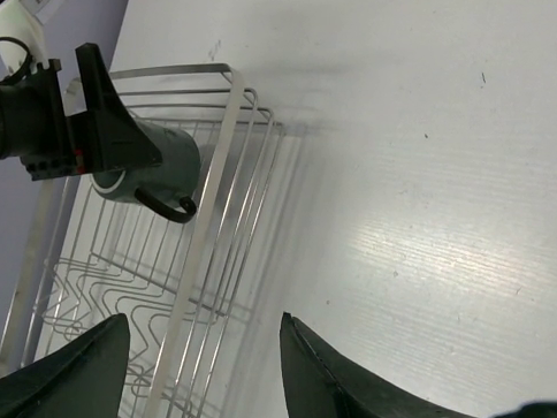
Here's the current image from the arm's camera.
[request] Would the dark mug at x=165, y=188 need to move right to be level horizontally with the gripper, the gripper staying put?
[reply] yep
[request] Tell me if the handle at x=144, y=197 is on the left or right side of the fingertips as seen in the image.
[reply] left
